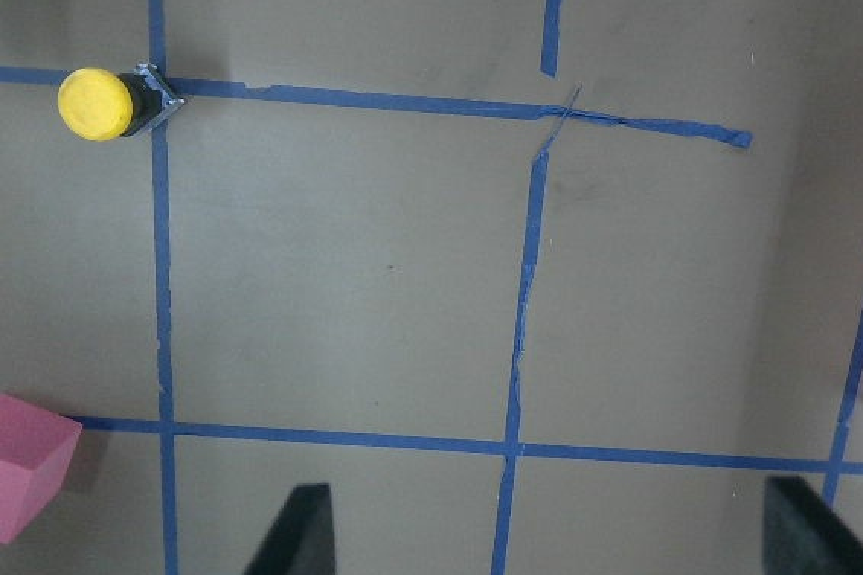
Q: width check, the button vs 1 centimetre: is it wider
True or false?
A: True
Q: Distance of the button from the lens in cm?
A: 37.1 centimetres
